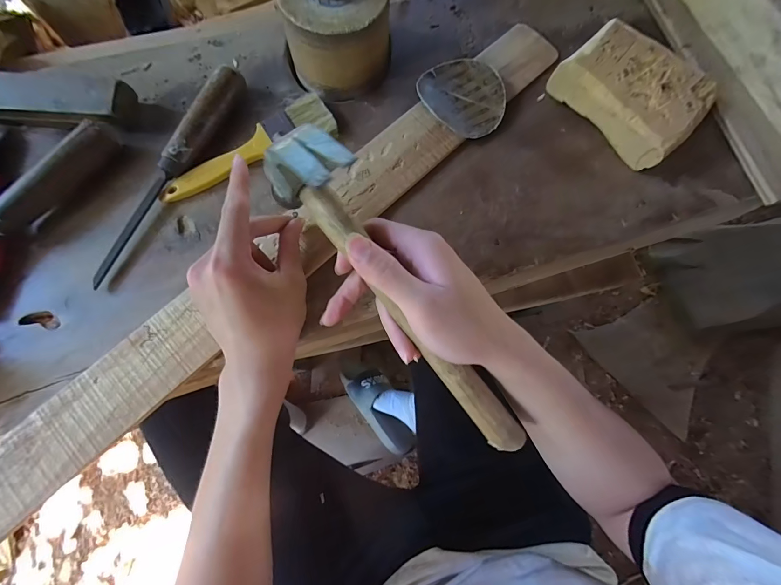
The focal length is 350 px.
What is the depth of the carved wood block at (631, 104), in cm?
35.9
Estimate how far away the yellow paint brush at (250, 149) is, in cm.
34.7
